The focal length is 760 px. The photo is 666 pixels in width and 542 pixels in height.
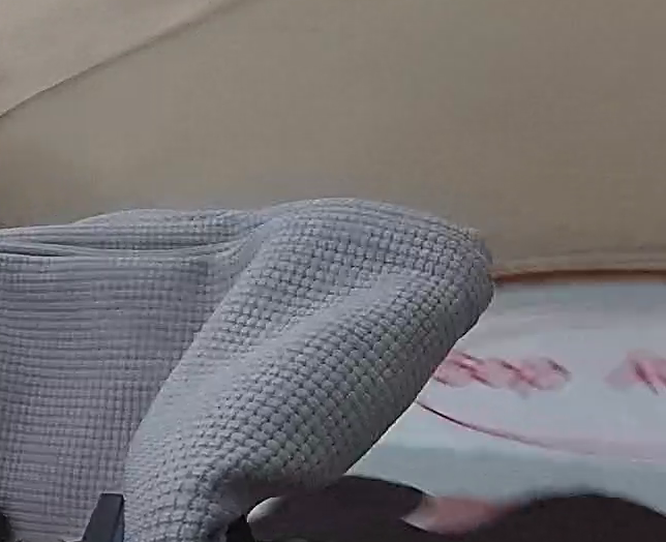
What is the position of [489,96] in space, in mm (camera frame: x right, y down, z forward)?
(95, -102, 440)

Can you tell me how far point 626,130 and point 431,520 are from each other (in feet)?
0.78

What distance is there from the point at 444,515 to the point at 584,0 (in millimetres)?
271

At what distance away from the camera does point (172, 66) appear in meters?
0.53

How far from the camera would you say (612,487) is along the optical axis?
1.103 feet

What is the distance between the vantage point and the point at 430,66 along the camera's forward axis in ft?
1.46

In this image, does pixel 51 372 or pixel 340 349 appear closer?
pixel 340 349

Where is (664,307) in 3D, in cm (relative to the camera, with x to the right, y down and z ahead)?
(19.7, 1.8, 42.2)

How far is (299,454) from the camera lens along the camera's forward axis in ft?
0.36

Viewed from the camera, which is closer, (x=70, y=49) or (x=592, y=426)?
(x=592, y=426)

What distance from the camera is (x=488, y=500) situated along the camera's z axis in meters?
0.36

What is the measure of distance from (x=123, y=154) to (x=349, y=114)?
0.22 metres

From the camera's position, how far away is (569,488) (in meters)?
0.34

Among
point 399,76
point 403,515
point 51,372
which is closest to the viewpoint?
point 51,372

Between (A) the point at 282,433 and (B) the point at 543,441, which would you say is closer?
(A) the point at 282,433

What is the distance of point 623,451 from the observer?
0.35 metres

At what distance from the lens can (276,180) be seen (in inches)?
21.98

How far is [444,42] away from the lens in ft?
1.42

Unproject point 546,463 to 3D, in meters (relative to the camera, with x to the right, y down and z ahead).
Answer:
(0.110, 0.093, 0.367)

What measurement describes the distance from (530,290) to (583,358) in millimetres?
69

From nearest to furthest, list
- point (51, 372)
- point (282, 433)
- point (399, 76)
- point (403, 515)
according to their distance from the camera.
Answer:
point (282, 433)
point (51, 372)
point (403, 515)
point (399, 76)

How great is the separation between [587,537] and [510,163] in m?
0.23

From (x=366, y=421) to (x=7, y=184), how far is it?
0.69 meters
